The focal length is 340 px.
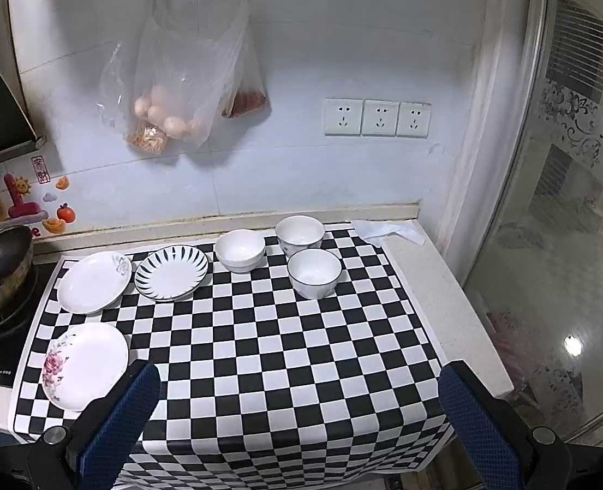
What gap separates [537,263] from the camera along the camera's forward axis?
60.3 centimetres

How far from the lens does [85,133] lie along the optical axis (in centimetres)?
62.7

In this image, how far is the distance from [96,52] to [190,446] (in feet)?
2.512

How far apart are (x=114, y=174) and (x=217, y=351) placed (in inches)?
19.42

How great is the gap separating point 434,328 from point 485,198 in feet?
1.142

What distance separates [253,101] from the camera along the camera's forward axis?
635mm

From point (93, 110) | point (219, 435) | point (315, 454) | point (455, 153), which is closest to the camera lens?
point (219, 435)

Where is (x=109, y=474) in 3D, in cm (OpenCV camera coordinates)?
(-5.7, 6.7, 7.0)

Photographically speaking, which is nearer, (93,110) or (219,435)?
(219,435)

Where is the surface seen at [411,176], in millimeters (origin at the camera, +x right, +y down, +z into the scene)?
(290, -183, 843)

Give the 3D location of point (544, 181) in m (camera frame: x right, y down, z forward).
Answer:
(0.511, -0.142, 0.564)

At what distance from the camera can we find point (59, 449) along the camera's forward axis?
0.193 ft

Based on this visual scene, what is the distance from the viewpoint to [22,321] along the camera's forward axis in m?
0.568

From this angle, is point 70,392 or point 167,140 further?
point 167,140

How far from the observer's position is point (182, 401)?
49.3 cm

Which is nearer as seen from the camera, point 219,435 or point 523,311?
point 219,435

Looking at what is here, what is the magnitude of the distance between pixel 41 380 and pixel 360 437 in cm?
62.0

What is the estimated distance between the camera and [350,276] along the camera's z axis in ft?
2.413

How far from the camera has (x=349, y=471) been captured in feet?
1.971

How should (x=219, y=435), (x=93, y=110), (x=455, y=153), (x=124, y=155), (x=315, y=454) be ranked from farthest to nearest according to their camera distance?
(x=455, y=153), (x=124, y=155), (x=93, y=110), (x=315, y=454), (x=219, y=435)

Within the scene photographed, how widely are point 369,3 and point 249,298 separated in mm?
668

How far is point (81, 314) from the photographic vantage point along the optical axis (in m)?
0.625

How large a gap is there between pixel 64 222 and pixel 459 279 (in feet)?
3.649
